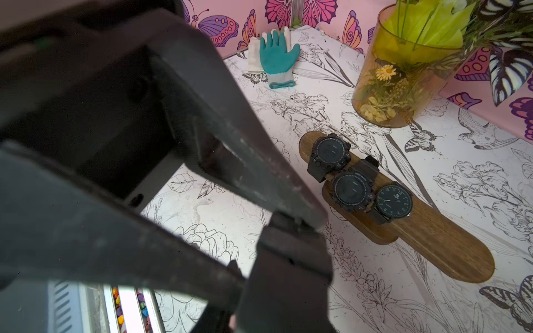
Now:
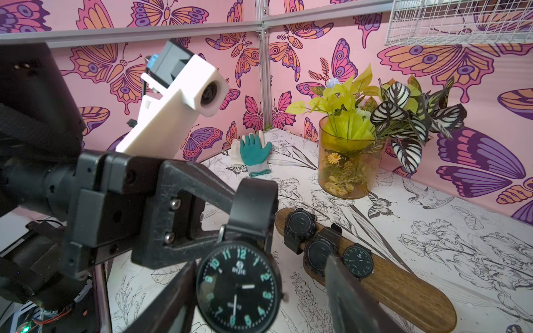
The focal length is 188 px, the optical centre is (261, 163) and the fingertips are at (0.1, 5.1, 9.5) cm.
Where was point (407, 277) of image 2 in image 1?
[448, 225]
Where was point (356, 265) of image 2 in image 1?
[390, 205]
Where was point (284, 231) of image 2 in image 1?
[310, 158]
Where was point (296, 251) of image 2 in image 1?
[320, 180]
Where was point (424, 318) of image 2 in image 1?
[454, 267]
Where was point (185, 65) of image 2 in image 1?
out of view
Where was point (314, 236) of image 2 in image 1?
[346, 168]
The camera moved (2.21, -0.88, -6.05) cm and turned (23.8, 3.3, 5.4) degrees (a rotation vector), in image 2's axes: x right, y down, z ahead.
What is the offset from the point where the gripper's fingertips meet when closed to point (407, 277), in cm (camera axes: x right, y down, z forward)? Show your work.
Match in image 1: (448, 225)
Lens distortion: small
Without the rotation = (448, 225) rotated by (-23.8, -3.3, -5.4) degrees = (478, 301)
Disparity in x = 478 − 407 = 71 px
Pixels from centre = 478 − 261 = 217 px
Depth = (focal length × move right − pixels from centre × move ahead) ÷ disparity = (188 × 2.21 − 217 × (-6.05)) ÷ 71 = (415.48 − (-1312.85)) ÷ 71 = 1728.33 ÷ 71 = 24.3 cm
Right of the camera ≈ 19.0 cm
Down from the camera ≈ 13.9 cm
Offset = (right, down, depth) − fingertips = (19.0, 13.9, 24.3) − (0.1, 5.1, 9.5) = (18.9, 8.8, 14.8) cm
Between the fingers? no
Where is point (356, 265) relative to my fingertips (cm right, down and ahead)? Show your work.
Match in image 1: (390, 205)
Lens distortion: small
Without the rotation = (390, 205) rotated by (-23.8, -3.3, -5.4) degrees = (405, 282)
Disparity in x = 405 − 356 = 49 px
Pixels from centre = 405 − 261 = 144 px
Depth = (focal length × move right − pixels from centre × move ahead) ÷ disparity = (188 × 2.21 − 144 × (-6.05)) ÷ 49 = (415.48 − (-871.2)) ÷ 49 = 1286.68 ÷ 49 = 26.3 cm
Right of the camera ≈ 13.3 cm
Down from the camera ≈ 13.3 cm
Offset = (right, down, depth) − fingertips = (13.3, 13.3, 26.3) − (0.1, 5.1, 9.5) = (13.2, 8.2, 16.8) cm
Between the fingers? no
